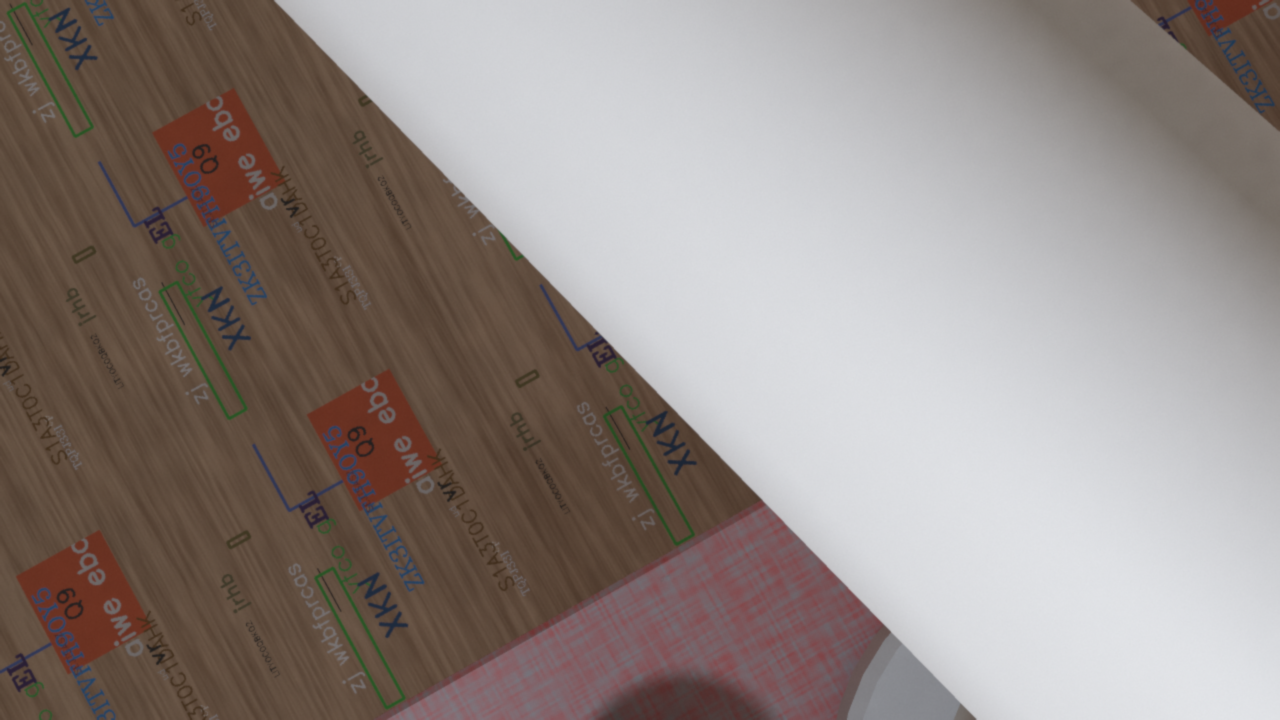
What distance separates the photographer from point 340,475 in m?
1.48

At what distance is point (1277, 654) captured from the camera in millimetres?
218

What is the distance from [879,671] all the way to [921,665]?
12 mm

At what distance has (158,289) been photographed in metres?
1.49

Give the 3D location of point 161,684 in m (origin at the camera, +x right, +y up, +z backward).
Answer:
(-0.335, -0.227, -1.464)

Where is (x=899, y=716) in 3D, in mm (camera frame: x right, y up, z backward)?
(74, -101, -595)

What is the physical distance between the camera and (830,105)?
0.772ft

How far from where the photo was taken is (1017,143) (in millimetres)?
231

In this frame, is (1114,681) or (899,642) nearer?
(1114,681)

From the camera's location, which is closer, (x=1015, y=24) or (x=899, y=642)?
(x=1015, y=24)

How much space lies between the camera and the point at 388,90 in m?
0.28

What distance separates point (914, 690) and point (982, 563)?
37.1 centimetres

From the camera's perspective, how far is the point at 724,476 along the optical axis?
147.9 cm

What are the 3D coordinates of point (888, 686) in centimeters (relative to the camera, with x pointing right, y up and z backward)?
(7.1, -9.3, -59.5)

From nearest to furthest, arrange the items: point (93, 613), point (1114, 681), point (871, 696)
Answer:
point (1114, 681), point (871, 696), point (93, 613)

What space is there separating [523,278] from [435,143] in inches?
48.03

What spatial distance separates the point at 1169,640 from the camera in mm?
223

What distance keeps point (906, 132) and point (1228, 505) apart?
54 mm

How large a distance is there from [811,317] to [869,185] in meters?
0.02

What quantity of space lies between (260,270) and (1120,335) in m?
1.31

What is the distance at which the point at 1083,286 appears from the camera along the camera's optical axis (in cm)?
22.7

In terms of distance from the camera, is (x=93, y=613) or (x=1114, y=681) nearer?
(x=1114, y=681)

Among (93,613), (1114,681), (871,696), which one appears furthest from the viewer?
(93,613)
